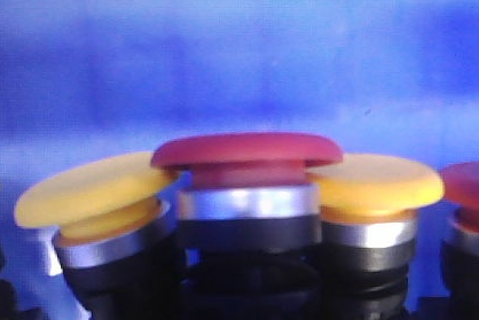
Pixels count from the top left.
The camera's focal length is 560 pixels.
[INFO] length of the yellow-orange button located at column 100, row 198: 3.6 cm
[INFO] est. length of the dark red domed button located at column 222, row 161: 3.6 cm
